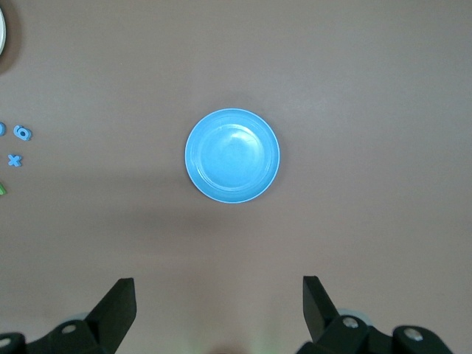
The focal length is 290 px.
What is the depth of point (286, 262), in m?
0.651
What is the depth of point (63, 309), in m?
0.680
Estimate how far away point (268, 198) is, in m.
0.629
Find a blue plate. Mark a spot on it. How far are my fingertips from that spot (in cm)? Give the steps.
Where the fingertips would meet: at (218, 282), depth: about 16.4 cm
Blue plate: at (231, 149), depth: about 61.0 cm
Ahead = object depth - fingertip depth = 61.0 - 16.4 = 44.6 cm
Right of the fingertips: about -0.1 cm
Down from the fingertips: about -12.1 cm
Total distance = sqrt(ahead^2 + right^2 + down^2) = sqrt(44.6^2 + (-0.1)^2 + (-12.1)^2) = 46.2 cm
